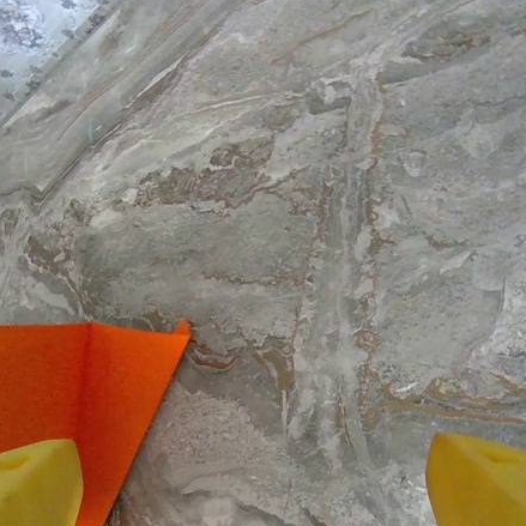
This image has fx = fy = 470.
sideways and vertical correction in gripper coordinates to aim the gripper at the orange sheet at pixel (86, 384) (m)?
left by 0.112; down by 0.128
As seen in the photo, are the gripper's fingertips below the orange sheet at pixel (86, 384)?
yes
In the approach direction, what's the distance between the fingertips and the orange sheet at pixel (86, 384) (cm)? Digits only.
19.2
